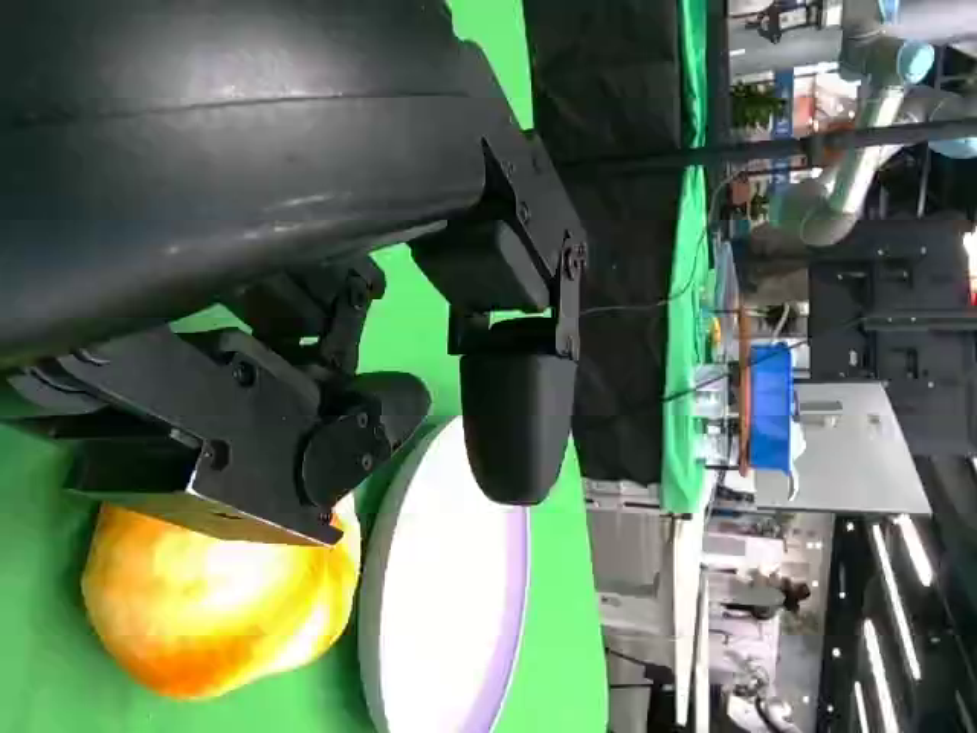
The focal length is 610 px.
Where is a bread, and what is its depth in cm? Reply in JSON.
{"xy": [197, 610], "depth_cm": 15.4}
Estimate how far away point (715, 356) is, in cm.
136.8
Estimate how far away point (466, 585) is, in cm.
38.8
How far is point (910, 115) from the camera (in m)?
1.513
